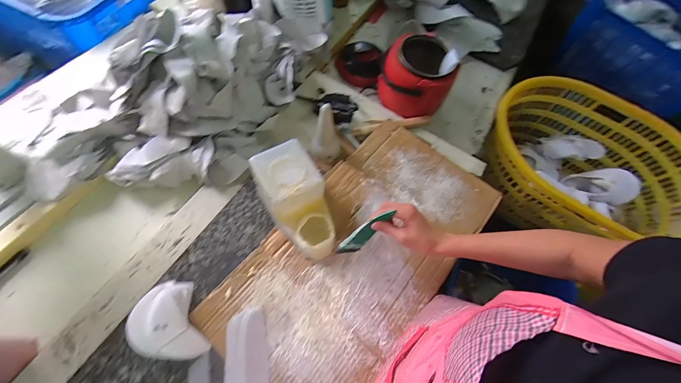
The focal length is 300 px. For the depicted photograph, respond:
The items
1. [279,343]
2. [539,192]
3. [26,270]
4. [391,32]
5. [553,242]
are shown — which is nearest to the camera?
[553,242]

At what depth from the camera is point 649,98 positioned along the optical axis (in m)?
1.379

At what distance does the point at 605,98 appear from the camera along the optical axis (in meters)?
0.979

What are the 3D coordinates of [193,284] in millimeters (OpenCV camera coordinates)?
(-275, 174, 554)

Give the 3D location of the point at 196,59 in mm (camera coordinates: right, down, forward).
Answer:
(-281, -258, 577)

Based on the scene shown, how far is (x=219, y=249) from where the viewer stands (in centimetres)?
59.5

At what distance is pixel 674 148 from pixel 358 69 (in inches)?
39.18

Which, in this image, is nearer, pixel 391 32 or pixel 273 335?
pixel 273 335

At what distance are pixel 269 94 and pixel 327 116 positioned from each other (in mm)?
220

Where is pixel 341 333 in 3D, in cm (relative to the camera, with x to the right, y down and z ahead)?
(0.1, 26.1, 54.2)

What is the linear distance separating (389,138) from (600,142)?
2.671 feet

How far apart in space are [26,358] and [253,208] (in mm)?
445

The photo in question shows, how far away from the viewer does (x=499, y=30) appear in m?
1.042

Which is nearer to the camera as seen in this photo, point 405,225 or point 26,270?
point 405,225

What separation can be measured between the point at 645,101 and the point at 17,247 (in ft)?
7.539

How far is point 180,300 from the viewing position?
1.693 ft

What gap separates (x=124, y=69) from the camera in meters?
0.598

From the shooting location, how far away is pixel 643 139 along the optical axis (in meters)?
0.937

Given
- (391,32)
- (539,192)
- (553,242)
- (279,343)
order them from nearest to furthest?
(553,242) → (279,343) → (539,192) → (391,32)

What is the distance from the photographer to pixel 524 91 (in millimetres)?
952

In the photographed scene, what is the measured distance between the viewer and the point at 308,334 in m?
0.533

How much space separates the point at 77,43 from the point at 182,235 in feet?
2.481

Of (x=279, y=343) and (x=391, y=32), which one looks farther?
(x=391, y=32)
